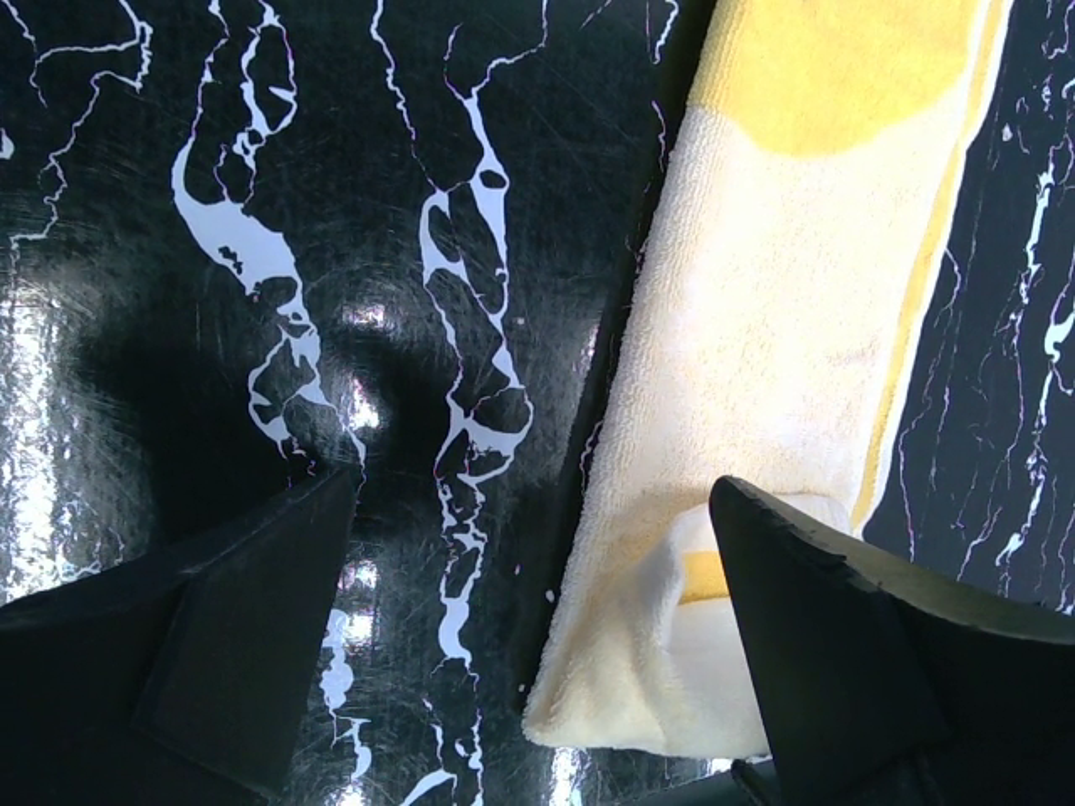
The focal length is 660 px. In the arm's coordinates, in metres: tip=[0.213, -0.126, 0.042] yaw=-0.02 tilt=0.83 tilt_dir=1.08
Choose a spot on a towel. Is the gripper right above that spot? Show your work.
Towel: at (833, 118)
Spot straight below the gripper: (473, 461)
Offset right in the image: about 0.119 m
Offset up in the image: about 0.105 m
Image right, in the arm's axes = (cos(yaw), sin(yaw)) = (cos(-0.02), sin(-0.02)) = (1.000, -0.020)
Image up, in the arm's axes = (-sin(yaw), cos(yaw)) = (0.020, 1.000)
Move = offset right * image right + offset up * image up = 0.119 * (1.000, -0.020) + 0.105 * (0.020, 1.000) = (0.121, 0.103) m
New position = tip + move = (0.213, -0.126) + (0.121, 0.103) = (0.334, -0.023) m
Distance to move = sqrt(0.121^2 + 0.103^2) = 0.159 m
Lined up (within 0.02 m)? 0.159 >= 0.02, so no
